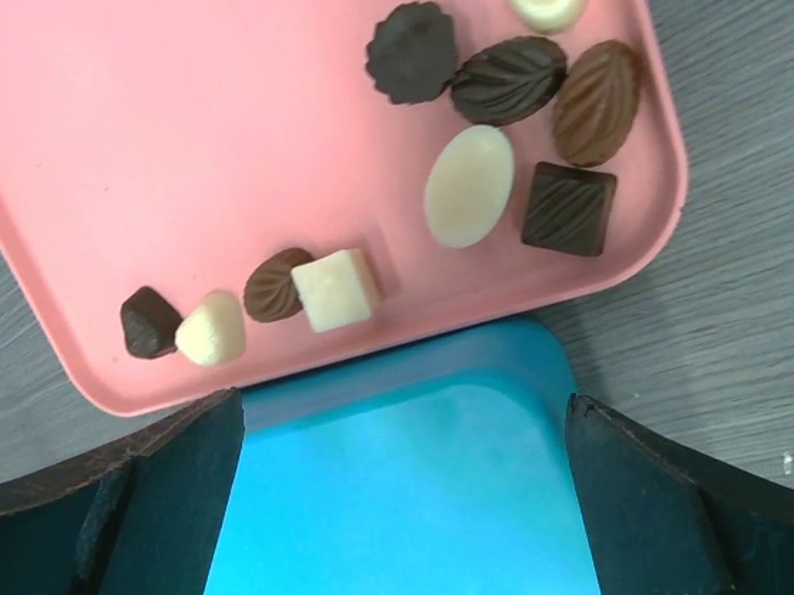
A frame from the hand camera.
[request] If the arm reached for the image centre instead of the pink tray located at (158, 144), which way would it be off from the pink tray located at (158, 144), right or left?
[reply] right
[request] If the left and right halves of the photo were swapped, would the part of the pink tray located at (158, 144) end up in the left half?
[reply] no
